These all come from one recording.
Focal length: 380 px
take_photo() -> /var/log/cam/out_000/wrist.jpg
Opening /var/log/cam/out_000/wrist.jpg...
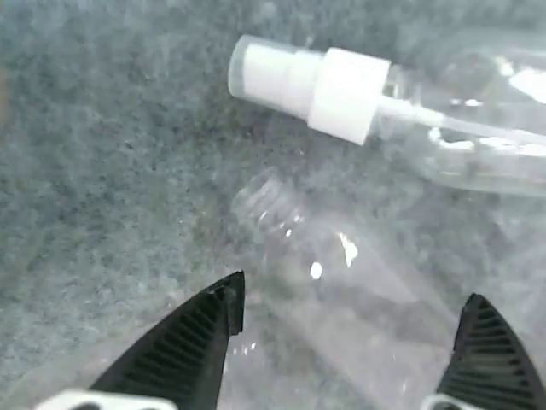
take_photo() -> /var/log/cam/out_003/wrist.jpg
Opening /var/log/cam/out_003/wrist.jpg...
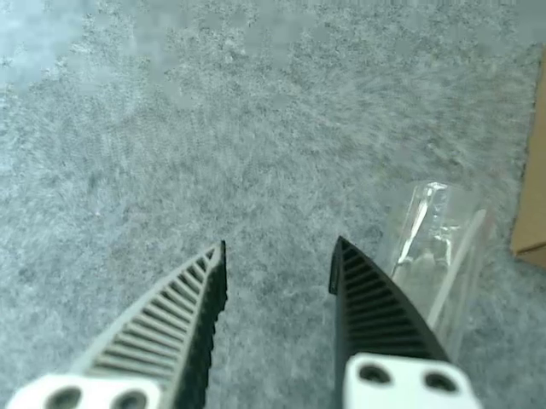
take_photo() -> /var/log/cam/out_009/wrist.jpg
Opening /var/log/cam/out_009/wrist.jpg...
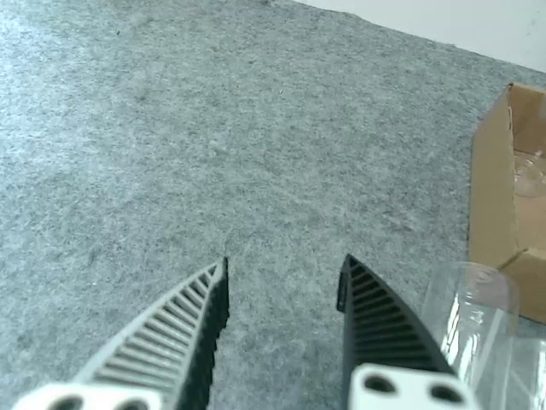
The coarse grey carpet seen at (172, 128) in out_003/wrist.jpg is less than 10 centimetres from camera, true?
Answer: no
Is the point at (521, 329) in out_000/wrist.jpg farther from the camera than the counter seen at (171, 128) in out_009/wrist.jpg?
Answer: no
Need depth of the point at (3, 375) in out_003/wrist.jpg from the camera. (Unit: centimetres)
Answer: about 15.9 centimetres
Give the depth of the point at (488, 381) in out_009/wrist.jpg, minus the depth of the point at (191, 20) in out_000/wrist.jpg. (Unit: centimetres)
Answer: 7.0 centimetres
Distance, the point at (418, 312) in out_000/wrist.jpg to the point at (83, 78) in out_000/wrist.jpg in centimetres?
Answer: about 15.0 centimetres
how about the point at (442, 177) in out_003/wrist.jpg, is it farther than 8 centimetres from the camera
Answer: yes
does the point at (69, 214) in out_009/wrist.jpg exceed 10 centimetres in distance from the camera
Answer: yes
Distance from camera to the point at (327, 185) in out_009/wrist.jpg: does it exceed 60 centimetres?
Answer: no
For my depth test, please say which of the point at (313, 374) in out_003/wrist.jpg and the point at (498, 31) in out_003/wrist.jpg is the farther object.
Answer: the point at (498, 31) in out_003/wrist.jpg
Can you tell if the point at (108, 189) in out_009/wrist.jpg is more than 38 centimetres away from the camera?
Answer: no
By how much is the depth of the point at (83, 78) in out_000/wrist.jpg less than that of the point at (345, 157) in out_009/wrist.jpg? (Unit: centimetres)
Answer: 15.7 centimetres
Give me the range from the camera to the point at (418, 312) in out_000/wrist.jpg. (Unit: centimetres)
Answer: about 15.9 centimetres
